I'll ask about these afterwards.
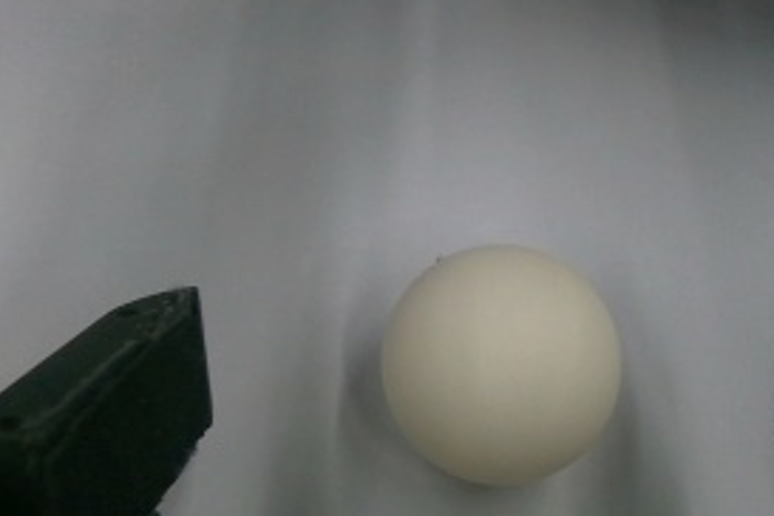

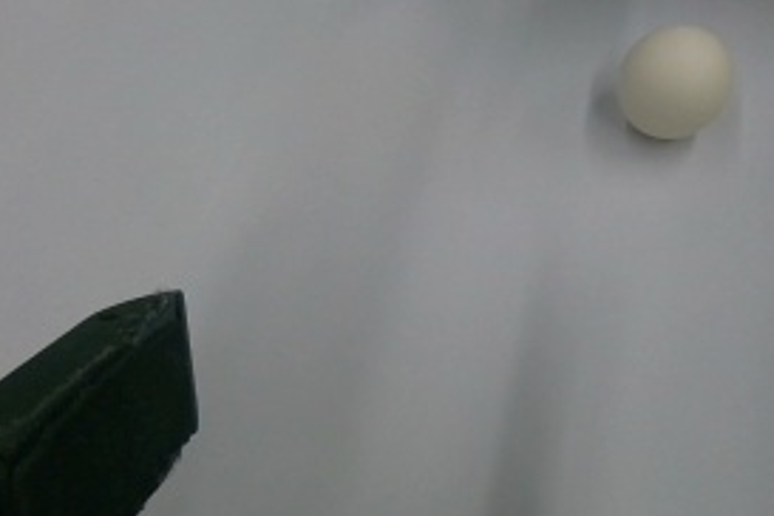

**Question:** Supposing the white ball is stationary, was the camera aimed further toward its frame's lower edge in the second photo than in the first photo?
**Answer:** Yes.

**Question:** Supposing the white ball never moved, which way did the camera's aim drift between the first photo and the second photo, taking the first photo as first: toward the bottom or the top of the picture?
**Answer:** The bottom.

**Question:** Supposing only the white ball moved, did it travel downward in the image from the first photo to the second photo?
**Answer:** No.

